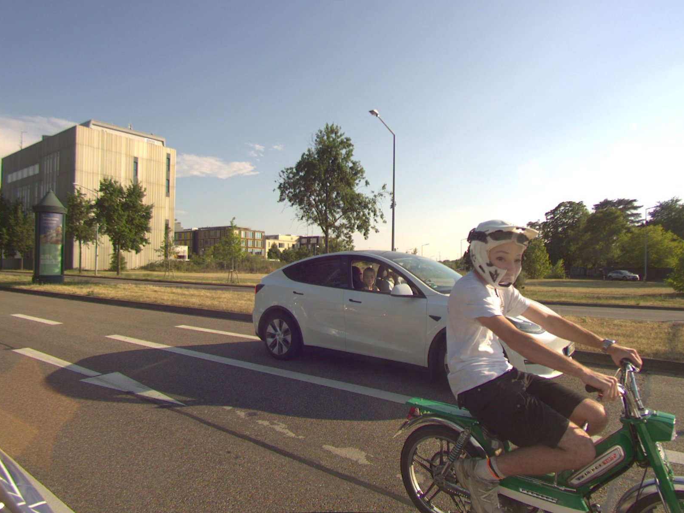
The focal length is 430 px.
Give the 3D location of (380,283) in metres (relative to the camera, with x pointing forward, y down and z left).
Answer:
(6.36, 0.38, -0.57)

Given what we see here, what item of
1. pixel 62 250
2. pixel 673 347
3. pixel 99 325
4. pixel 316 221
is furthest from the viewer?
pixel 316 221

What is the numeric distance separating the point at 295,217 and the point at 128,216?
25740mm

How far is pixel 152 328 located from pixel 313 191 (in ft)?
72.9

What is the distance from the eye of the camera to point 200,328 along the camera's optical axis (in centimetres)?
950

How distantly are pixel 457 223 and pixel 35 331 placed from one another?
33.5ft

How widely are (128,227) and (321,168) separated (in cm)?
3388

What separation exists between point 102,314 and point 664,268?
7714 cm

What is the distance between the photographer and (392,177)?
85.5 feet

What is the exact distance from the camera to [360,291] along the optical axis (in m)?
5.59

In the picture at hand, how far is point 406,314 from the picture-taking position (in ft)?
16.5

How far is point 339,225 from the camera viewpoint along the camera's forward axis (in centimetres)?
2986

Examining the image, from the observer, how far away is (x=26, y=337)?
8554 millimetres

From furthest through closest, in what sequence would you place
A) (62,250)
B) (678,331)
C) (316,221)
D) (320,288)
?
(316,221)
(62,250)
(678,331)
(320,288)

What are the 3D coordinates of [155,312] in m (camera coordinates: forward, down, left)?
(12.62, 1.61, 5.50)

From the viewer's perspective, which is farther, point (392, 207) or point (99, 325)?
point (392, 207)

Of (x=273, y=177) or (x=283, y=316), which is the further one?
(x=273, y=177)

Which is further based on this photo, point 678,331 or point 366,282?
point 678,331

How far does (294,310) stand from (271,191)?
2316 centimetres

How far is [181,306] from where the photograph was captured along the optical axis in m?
12.5

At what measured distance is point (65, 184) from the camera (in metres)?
72.5

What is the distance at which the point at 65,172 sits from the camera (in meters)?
72.8

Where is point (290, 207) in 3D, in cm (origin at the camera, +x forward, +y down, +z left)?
(2953, -327, 358)
